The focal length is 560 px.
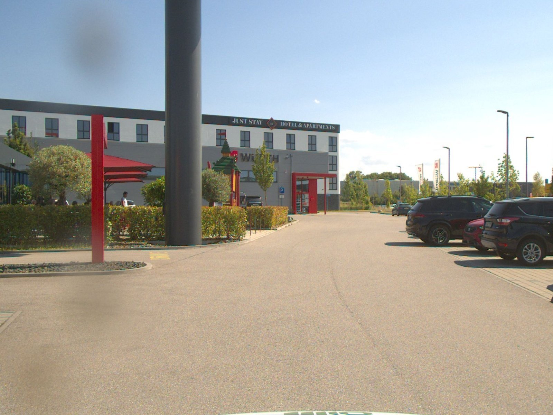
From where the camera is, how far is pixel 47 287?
32.8ft

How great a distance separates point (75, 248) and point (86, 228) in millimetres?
1371

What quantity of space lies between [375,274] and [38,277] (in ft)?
22.9

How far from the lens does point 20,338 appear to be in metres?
6.57

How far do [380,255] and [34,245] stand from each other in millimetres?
10507

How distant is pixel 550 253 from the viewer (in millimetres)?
14239

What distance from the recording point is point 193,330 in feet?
22.4

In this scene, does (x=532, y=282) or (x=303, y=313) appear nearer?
(x=303, y=313)

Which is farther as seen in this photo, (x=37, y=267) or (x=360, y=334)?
(x=37, y=267)

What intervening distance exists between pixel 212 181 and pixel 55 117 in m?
60.0

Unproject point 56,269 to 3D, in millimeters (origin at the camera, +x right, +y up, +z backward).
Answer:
(-4622, -1248, -11934)

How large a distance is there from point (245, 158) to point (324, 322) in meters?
52.5

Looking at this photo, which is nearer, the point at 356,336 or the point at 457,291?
the point at 356,336

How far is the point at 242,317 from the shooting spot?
7.51 m

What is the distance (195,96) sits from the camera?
61.4 ft

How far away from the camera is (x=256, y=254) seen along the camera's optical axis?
52.8 ft

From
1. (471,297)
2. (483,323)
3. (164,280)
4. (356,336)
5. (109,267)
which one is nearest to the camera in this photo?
(356,336)

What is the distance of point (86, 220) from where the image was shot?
59.1 feet

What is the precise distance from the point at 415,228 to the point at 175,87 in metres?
9.81

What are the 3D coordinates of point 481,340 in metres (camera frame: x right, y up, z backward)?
(2.37, -1.46, -6.36)

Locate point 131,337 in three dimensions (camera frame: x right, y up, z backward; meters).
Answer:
(-1.67, -1.42, -6.51)

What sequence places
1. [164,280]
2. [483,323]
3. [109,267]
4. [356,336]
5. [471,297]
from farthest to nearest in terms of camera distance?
1. [109,267]
2. [164,280]
3. [471,297]
4. [483,323]
5. [356,336]

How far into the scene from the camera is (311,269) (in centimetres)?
1274
